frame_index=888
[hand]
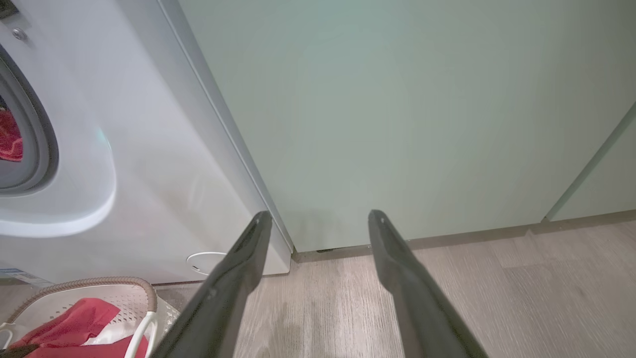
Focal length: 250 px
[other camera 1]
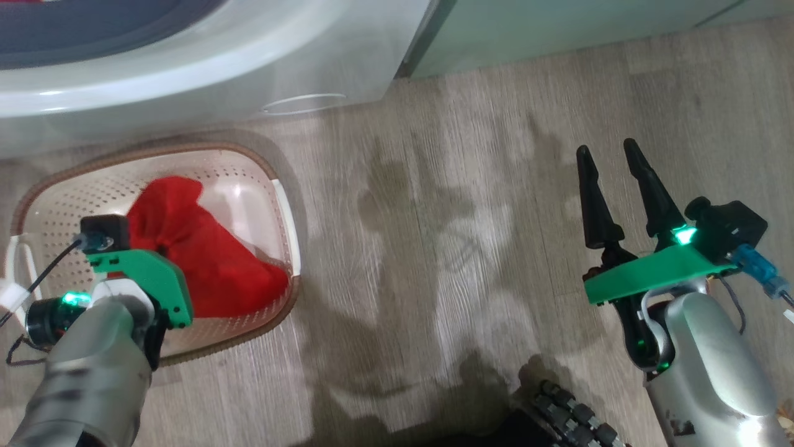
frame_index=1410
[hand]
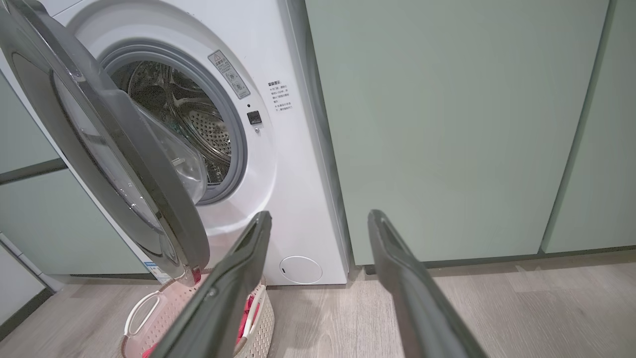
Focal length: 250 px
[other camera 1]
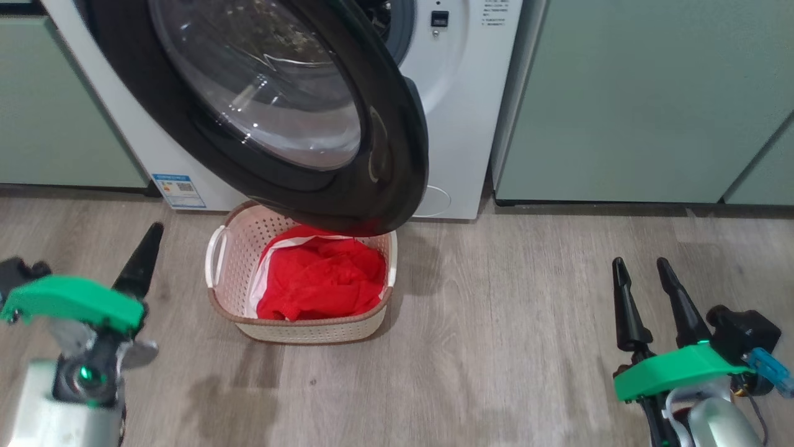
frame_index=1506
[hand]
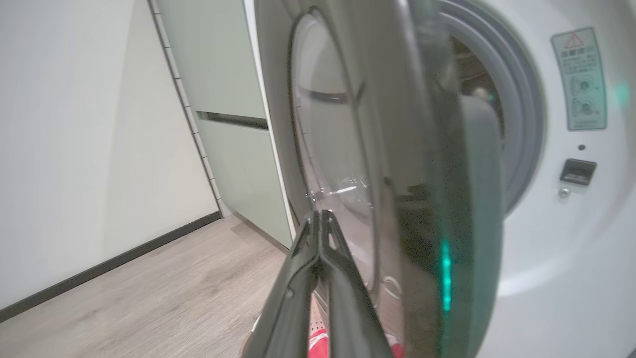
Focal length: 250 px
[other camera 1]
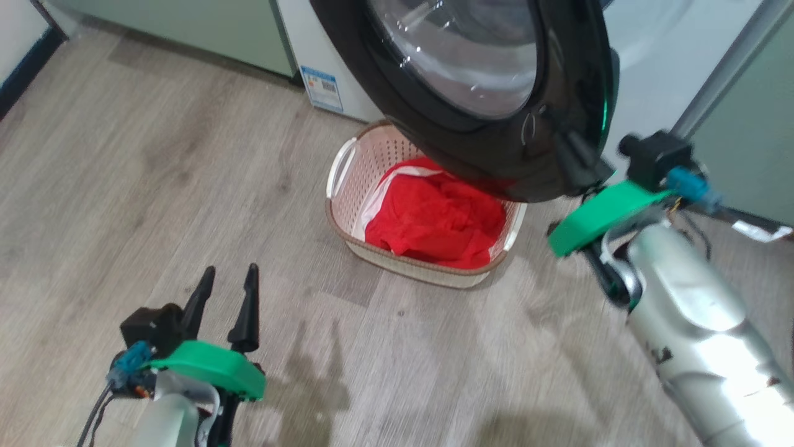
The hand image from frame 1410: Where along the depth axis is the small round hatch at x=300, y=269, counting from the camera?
Looks like 654mm.
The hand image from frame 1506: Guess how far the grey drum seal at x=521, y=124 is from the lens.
Roughly 237mm from the viewpoint.
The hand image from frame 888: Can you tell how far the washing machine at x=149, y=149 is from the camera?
The washing machine at x=149, y=149 sits about 243mm away.
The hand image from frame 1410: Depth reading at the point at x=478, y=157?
The camera is 443mm from the point at x=478, y=157.
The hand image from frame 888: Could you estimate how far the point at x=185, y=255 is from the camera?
416mm, roughly.
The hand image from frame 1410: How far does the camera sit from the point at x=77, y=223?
I'd estimate 710mm.
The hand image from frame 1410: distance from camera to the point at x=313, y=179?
Roughly 494mm from the viewpoint.
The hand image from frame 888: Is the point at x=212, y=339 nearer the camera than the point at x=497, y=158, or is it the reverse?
That would be the point at x=212, y=339.
